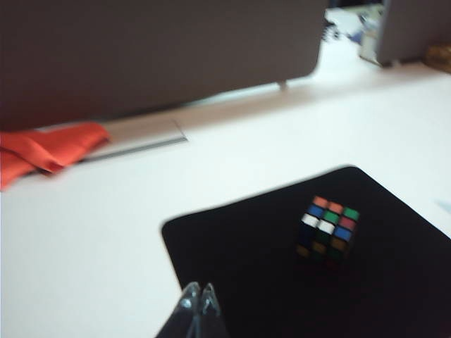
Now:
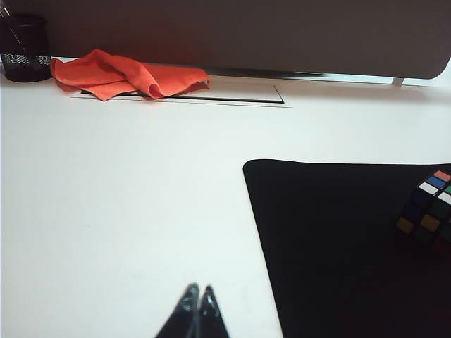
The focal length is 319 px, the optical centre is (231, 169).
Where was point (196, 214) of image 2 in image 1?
[122, 301]
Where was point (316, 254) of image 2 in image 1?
[236, 305]
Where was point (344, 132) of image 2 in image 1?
[244, 159]
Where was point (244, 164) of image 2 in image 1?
[163, 227]
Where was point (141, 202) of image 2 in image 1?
[66, 306]
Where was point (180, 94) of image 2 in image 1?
[82, 157]
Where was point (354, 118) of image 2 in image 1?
[251, 140]
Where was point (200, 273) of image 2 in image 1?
out of view
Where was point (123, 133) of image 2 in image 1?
[30, 226]
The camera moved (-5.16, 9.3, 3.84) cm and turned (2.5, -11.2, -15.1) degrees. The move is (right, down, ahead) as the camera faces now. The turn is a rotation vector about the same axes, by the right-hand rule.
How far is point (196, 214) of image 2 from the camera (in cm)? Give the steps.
Same point in image 1: (122, 301)
Lens distortion: small
Without the rotation = (122, 301) rotated by (-2.5, 11.2, 15.1) degrees = (156, 286)
Disparity in y = 286 − 214 = 72 px
Pixels from centre = 286 − 169 = 117 px
Depth = (focal length × move down − pixels from centre × move ahead) / disparity = (319 × 9.3 − 117 × 3.84) / 72 = (2966.7 − 449.28) / 72 = 2517.42 / 72 = 35.0 cm
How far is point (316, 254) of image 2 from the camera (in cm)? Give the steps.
Same point in image 1: (236, 305)
Lens distortion: small
Without the rotation = (236, 305) rotated by (-2.5, 11.2, 15.1) degrees = (260, 328)
Disparity in y = 328 − 254 = 74 px
Pixels from centre = 328 − 169 = 159 px
Depth = (focal length × move down − pixels from centre × move ahead) / disparity = (319 × 9.3 − 159 × 3.84) / 74 = (2966.7 − 610.56) / 74 = 2356.14 / 74 = 31.8 cm
